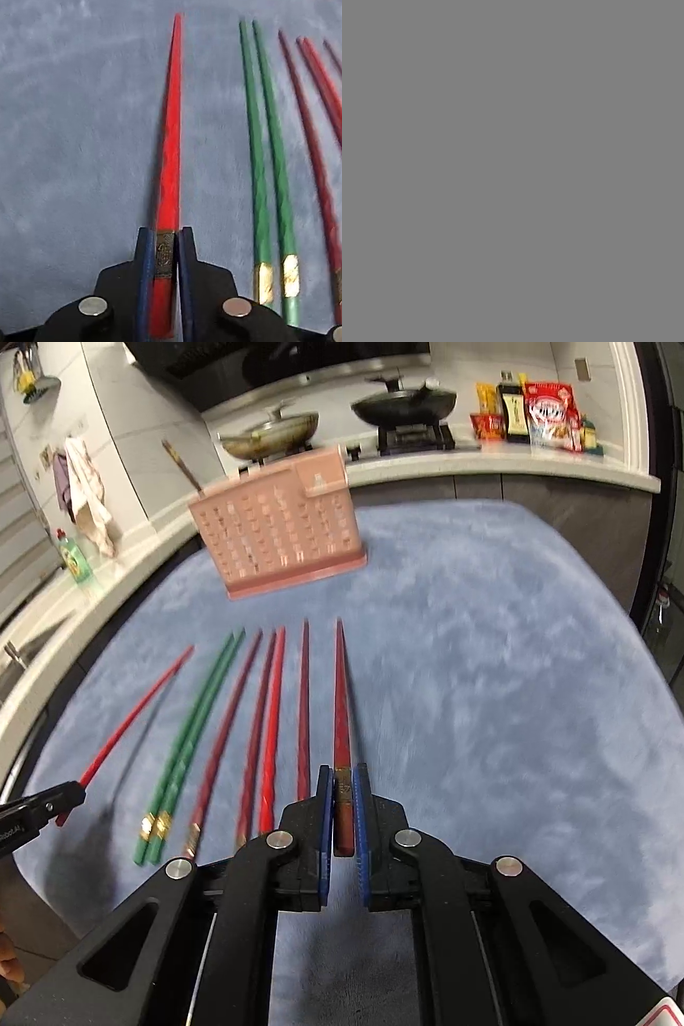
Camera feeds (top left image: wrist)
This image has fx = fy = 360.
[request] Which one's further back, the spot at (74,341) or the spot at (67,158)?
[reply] the spot at (67,158)
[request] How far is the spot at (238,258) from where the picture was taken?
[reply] 173 mm
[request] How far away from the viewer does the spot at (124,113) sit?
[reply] 204 mm
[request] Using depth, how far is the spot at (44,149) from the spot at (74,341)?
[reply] 134 mm
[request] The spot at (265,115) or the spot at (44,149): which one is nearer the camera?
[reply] the spot at (44,149)
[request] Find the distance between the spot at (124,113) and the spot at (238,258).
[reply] 103 mm
